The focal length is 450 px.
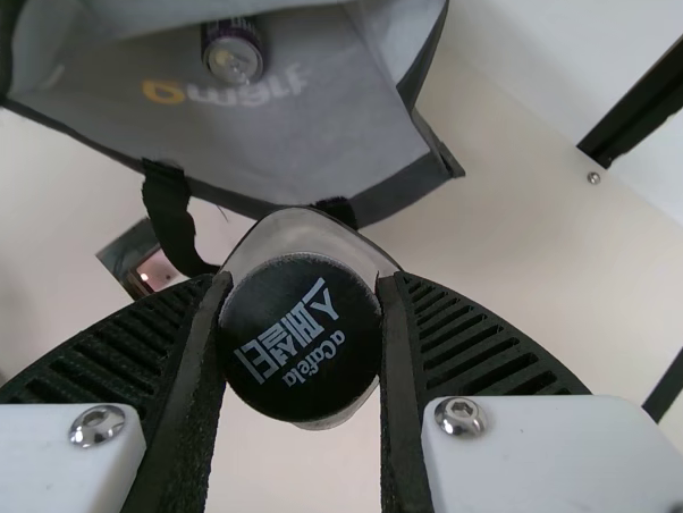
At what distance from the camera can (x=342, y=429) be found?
0.379 m

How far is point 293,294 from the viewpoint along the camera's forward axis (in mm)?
98

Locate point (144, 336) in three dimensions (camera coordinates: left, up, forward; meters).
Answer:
(0.040, -0.016, 0.089)

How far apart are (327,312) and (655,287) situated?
45.4 cm

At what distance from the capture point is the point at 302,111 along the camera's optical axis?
39.9 cm

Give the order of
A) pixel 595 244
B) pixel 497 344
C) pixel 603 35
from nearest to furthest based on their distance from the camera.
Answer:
pixel 497 344
pixel 603 35
pixel 595 244

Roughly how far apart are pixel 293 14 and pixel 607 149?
1.148ft

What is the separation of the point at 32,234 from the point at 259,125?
24.3 cm

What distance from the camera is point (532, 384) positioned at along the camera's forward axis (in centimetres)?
7.7

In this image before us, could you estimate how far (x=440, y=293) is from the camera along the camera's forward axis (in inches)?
4.15

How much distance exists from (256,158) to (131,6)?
0.485 ft

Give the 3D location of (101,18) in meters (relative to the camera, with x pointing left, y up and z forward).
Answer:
(0.147, 0.146, 0.269)

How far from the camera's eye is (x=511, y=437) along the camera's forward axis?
60 millimetres

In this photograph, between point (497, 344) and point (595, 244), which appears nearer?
point (497, 344)

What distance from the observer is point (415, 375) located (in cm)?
7.9

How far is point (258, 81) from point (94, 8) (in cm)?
18.1

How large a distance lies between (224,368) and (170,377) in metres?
0.021

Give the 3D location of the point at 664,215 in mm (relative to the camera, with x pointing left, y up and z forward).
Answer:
(-332, 43, 456)

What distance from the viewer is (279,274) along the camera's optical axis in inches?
3.83

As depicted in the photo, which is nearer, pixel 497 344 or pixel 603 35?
pixel 497 344

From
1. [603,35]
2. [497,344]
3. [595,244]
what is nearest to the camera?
[497,344]

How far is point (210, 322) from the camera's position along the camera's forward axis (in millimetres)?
96
